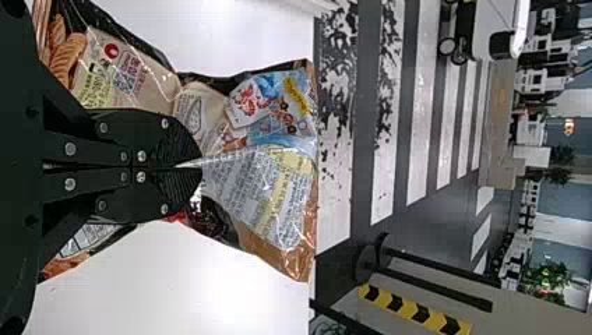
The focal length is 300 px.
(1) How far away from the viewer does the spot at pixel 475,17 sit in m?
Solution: 2.93 m
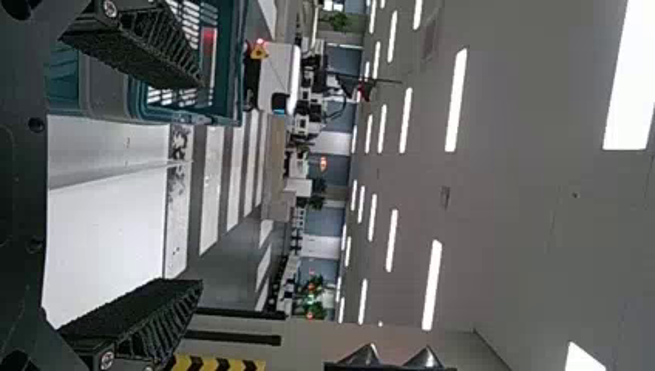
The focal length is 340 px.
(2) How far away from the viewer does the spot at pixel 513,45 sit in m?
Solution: 3.03 m
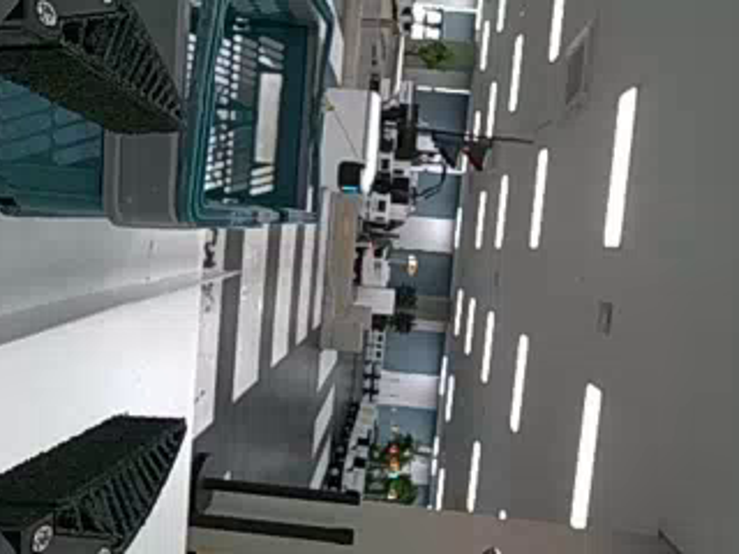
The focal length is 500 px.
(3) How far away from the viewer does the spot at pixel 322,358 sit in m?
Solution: 6.98 m
